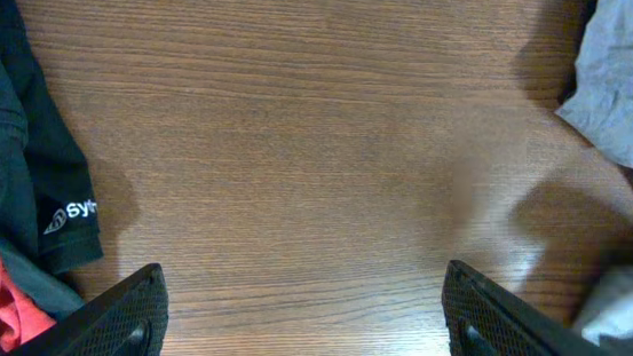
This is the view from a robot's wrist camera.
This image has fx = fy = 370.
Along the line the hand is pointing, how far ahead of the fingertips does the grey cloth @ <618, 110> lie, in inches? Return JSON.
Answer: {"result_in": 7.8}
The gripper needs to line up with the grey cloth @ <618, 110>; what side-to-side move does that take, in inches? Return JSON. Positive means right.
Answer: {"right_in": 9.5}
